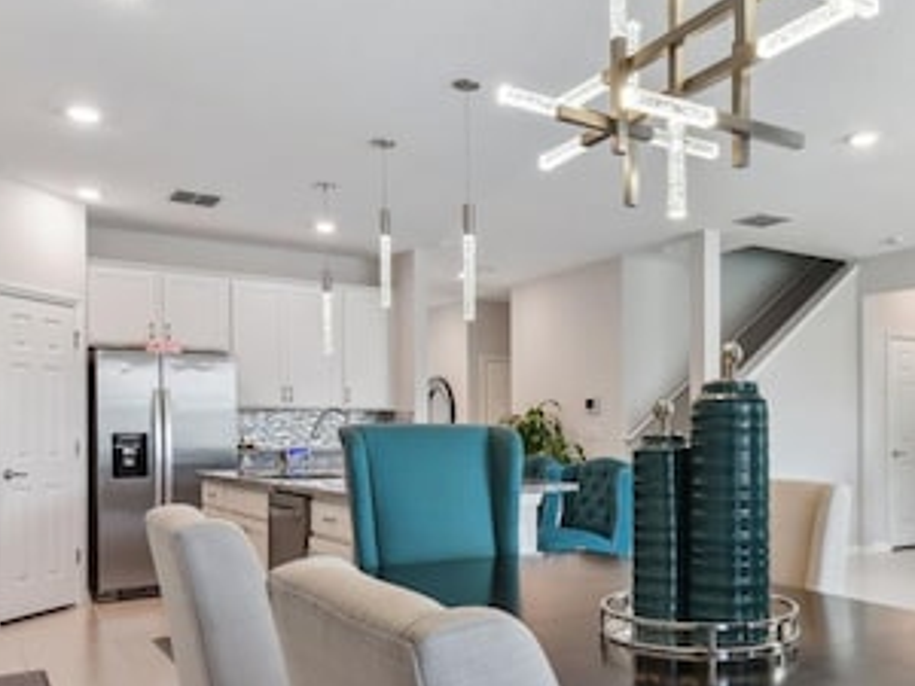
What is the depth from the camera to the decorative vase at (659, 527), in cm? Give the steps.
Opposite edges: (661, 435), (659, 620)
Actual size parallel to the image plane ≈ 31.5 cm
Apparent size = √((661 − 659)² + (620 − 435)²) = 185 px
Focal length ≈ 870 px
Depth = focal length × actual size ÷ apparent size = 870 × 31.5 ÷ 185 = 148.1 cm
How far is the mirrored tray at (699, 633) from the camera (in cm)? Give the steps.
Opposite edges: (598, 626), (800, 631)
Actual size parallel to the image plane ≈ 33.0 cm
Apparent size = √((800 − 598)² + (631 − 626)²) = 202 px
Depth = focal length × actual size ÷ apparent size = 870 × 33.0 ÷ 202 = 142.1 cm
